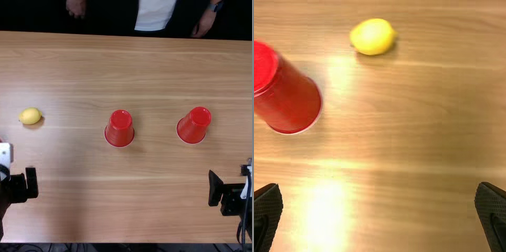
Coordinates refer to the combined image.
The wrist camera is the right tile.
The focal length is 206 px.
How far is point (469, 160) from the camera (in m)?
0.294
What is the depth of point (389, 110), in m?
0.310
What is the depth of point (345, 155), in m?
0.296
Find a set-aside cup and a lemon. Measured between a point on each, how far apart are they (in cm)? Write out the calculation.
Set-aside cup: at (270, 88), depth ≈ 20.6 cm
Lemon: at (372, 36), depth ≈ 29.3 cm
Offset in the image plane ≈ 13.5 cm
Depth offset = 29.3 − 20.6 = 8.7 cm
Straight-line distance = √(offset in the image plane² + depth offset²) = √(13.5² + 8.7²) = 16.1 cm
